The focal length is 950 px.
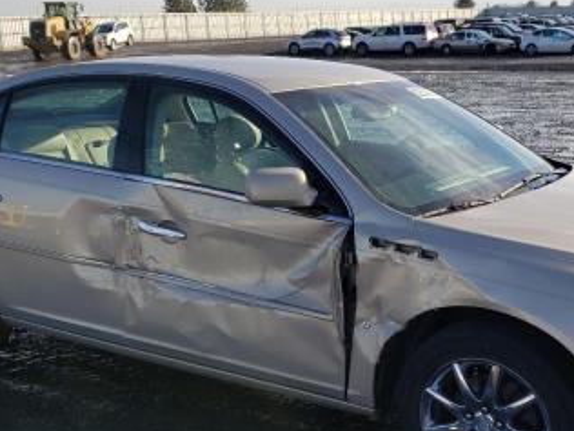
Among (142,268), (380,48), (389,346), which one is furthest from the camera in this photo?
(380,48)

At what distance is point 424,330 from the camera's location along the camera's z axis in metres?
3.69

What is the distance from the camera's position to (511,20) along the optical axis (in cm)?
6139

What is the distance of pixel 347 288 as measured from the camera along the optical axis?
3772mm

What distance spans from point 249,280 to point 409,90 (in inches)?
60.7

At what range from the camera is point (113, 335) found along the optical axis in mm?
4580

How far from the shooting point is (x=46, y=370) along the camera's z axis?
17.5ft

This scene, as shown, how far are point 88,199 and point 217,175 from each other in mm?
704

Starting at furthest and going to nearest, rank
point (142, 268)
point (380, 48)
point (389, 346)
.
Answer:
1. point (380, 48)
2. point (142, 268)
3. point (389, 346)

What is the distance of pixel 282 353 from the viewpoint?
13.1 feet

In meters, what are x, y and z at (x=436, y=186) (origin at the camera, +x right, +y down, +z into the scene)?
(0.64, -0.13, 4.07)

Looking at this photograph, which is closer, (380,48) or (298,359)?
(298,359)

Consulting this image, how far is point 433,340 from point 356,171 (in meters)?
0.79

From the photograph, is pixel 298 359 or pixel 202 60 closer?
pixel 298 359

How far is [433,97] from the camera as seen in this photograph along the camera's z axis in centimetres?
504

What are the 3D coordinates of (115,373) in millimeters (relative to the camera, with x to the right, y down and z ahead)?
(-939, 867, 5219)

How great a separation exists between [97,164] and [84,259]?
17.9 inches

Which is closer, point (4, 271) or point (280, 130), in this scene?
point (280, 130)

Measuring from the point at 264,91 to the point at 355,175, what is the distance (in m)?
0.66

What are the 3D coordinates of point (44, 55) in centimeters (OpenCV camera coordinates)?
(-1207, -794, 4893)

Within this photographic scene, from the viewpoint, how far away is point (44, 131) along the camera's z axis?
16.3 feet

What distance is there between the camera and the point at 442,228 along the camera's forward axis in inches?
143

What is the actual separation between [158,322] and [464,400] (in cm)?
151
